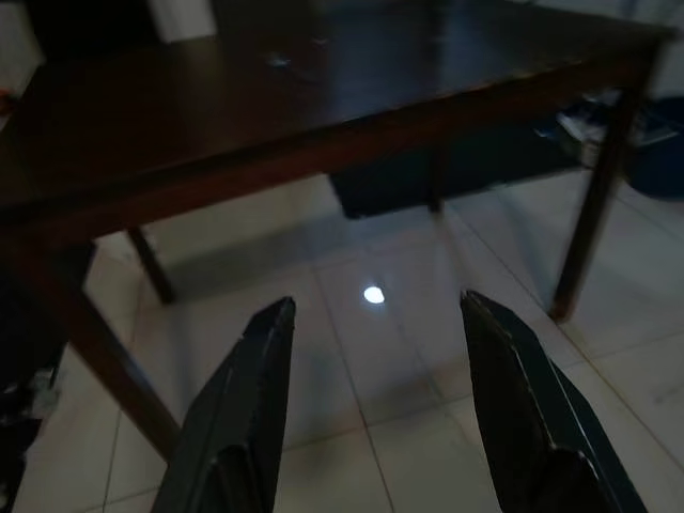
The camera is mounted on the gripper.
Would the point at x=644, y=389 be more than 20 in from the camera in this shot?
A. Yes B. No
A
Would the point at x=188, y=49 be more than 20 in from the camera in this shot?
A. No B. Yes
B
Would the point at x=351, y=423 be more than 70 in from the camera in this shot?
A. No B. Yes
A
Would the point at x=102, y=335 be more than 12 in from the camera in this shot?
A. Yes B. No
A
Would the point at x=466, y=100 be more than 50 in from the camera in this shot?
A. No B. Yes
A
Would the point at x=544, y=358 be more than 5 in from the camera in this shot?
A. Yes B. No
B
